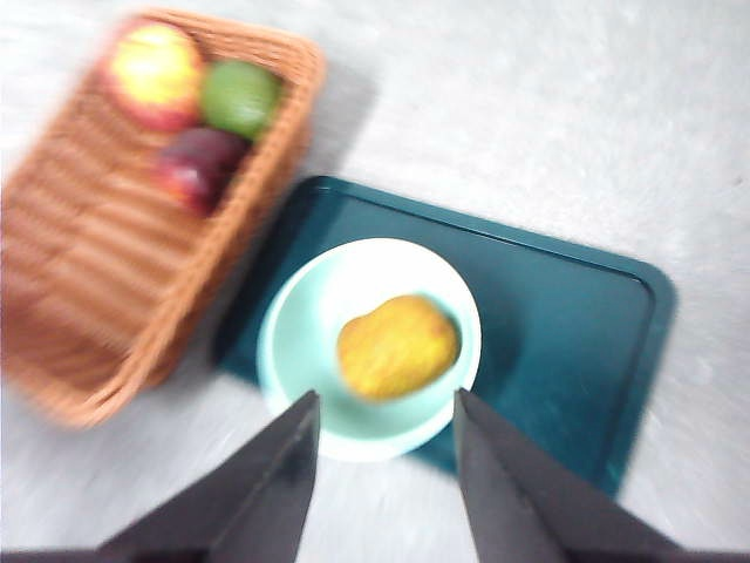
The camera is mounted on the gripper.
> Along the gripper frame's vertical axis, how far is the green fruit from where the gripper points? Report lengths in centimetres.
up 5.6
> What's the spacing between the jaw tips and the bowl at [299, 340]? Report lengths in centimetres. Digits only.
19.7
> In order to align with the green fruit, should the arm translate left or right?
left
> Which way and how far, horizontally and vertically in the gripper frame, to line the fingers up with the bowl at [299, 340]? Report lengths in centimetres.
left 5.1, then down 7.5
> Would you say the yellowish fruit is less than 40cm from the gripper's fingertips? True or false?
True.
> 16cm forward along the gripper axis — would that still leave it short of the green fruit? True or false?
True.
